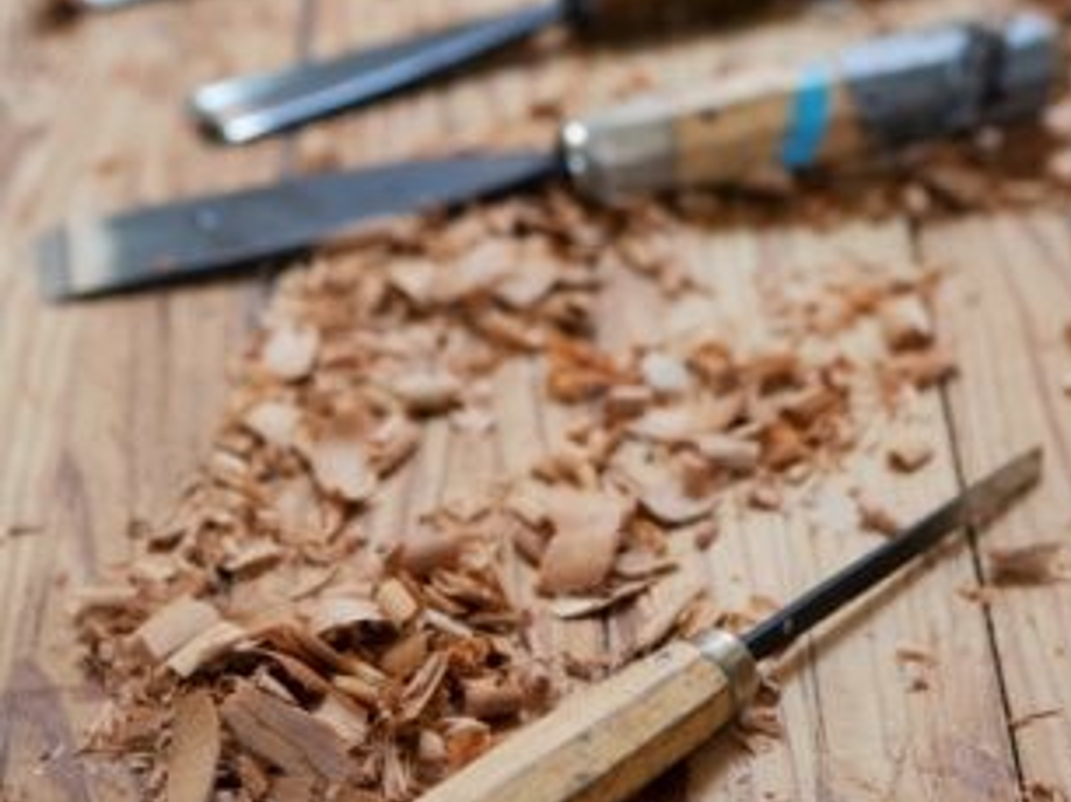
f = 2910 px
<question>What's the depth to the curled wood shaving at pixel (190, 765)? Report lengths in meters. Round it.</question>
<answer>Its depth is about 0.62m.</answer>
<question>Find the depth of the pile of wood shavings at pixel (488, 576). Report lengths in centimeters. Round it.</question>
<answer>66cm or so.</answer>
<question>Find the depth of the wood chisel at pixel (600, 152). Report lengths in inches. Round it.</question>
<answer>It's roughly 29in from the lens.</answer>
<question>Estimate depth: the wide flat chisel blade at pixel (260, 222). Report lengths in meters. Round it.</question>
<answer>The wide flat chisel blade at pixel (260, 222) sits about 0.74m away.</answer>
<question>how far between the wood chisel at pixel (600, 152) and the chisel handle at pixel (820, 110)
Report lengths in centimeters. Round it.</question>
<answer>roughly 6cm</answer>
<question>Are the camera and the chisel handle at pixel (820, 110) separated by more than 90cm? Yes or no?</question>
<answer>No.</answer>
